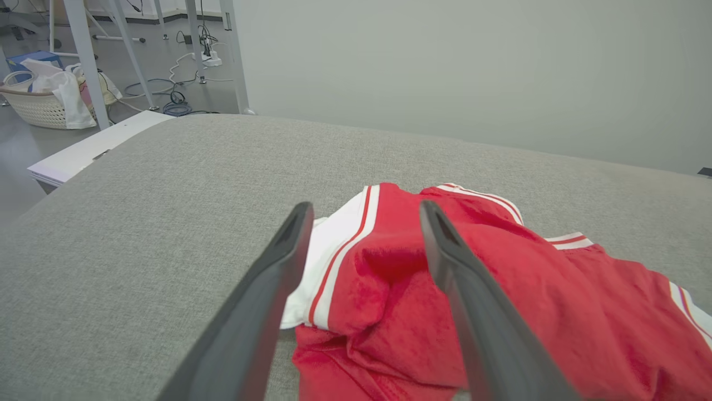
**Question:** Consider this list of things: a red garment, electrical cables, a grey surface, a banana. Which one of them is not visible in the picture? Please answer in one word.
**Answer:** Banana

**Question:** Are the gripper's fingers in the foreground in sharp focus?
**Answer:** No, the gripper's fingers appear blurred.

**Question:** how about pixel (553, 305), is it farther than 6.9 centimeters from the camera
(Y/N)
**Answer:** Y

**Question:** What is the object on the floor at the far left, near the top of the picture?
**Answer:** A light-coloured basket

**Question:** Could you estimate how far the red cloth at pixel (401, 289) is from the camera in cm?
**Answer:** about 17.1 centimeters

